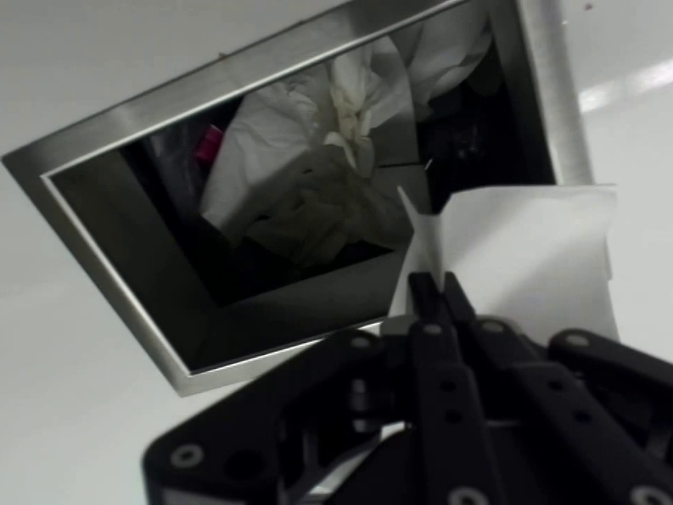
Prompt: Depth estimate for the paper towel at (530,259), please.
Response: approximately 0.165 meters

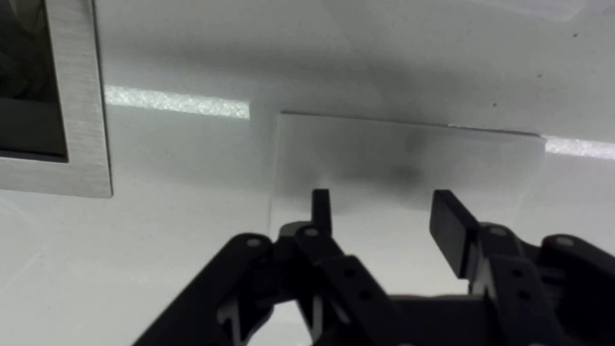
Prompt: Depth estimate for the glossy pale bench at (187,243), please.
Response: approximately 0.189 meters

